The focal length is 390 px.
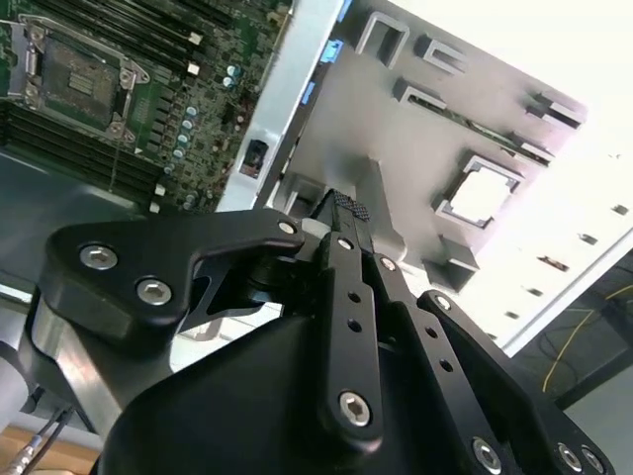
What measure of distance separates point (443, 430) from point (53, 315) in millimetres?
76

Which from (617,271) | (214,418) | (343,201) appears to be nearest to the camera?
(214,418)

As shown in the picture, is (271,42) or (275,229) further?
(271,42)

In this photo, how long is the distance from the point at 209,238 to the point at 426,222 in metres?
0.328

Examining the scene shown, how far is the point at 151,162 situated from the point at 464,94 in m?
0.281

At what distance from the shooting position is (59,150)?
35.3cm

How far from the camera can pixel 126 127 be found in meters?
0.340

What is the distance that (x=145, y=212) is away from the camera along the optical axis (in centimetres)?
37.9

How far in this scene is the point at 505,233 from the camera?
40.3cm

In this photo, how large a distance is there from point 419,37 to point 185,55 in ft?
0.603

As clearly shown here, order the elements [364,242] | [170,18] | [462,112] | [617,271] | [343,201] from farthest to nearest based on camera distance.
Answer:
[617,271], [462,112], [170,18], [343,201], [364,242]

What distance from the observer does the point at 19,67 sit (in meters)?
0.309

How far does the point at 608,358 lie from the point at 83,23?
206.4 cm

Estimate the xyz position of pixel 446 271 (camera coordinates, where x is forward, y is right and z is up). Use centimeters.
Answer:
(41.3, 13.9, -3.9)

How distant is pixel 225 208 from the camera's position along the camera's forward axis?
0.680ft

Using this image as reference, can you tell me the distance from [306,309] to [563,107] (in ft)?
1.010

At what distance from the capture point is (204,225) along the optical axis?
100mm

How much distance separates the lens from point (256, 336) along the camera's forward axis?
81 mm

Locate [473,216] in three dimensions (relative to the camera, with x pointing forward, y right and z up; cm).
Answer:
(37.1, 15.0, 1.8)

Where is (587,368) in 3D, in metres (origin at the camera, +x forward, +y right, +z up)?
(1.672, 1.179, -0.579)

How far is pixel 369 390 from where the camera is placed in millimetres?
70

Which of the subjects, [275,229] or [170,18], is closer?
[275,229]

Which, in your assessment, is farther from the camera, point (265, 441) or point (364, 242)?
point (364, 242)
